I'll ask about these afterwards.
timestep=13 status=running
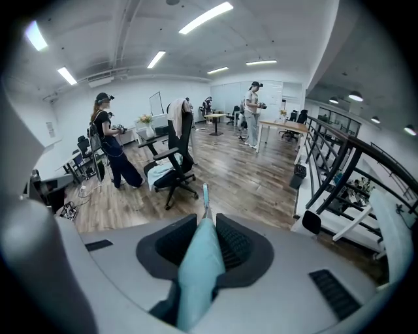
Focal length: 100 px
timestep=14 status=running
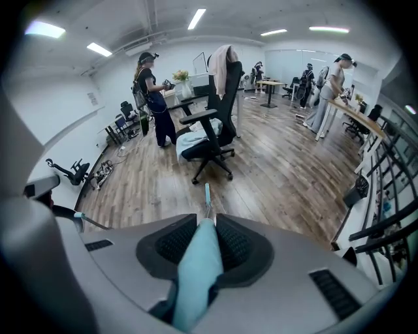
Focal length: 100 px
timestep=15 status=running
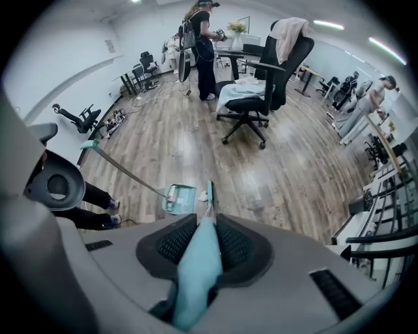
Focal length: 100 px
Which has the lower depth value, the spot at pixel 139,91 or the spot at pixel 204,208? The spot at pixel 204,208.
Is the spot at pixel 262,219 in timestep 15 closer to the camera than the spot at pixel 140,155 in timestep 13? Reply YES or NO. YES.
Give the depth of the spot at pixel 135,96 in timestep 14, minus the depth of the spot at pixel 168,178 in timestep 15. 0.5 feet.
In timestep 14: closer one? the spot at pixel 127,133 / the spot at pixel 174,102 The spot at pixel 127,133.
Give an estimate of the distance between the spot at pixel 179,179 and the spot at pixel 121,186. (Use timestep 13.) 4.2 feet.
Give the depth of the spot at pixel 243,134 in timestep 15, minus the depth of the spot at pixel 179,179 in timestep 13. -1.1 feet.
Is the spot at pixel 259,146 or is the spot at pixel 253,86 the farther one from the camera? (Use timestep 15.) The spot at pixel 259,146.
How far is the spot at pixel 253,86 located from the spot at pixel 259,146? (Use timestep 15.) 1.9 feet.
